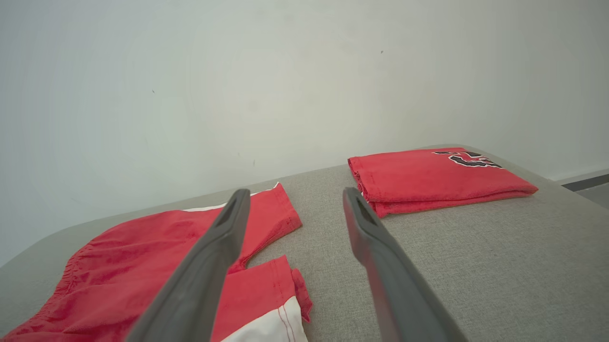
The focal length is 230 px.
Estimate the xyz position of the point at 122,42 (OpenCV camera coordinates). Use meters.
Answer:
(-0.434, -0.350, 0.544)

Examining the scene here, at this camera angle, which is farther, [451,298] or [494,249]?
[494,249]

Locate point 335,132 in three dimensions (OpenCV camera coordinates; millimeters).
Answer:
(85, -154, 638)

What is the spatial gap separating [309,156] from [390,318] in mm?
617

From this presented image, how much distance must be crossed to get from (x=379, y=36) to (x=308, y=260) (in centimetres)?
54.7

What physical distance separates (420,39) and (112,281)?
0.74 metres

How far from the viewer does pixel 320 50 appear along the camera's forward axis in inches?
21.95

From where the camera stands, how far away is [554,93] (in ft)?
1.95

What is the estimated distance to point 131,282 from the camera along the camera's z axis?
0.26m

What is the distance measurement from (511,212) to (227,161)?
0.62 meters

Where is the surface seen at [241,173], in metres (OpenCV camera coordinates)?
(-0.181, -0.044, 0.683)

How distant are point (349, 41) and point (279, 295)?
1.891 ft

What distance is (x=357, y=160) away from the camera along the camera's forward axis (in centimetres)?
43.3

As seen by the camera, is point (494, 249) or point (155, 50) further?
point (155, 50)

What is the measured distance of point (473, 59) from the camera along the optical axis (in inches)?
22.21

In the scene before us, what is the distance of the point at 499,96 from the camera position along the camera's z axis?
600 mm

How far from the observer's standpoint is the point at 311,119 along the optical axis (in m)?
0.62

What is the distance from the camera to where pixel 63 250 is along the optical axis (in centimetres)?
41.8

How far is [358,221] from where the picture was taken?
91mm

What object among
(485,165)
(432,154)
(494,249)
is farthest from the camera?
(432,154)

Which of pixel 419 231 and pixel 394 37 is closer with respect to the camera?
pixel 419 231

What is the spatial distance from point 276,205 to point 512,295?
11.51 inches

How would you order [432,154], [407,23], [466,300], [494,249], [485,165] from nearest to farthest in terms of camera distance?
[466,300] < [494,249] < [485,165] < [432,154] < [407,23]
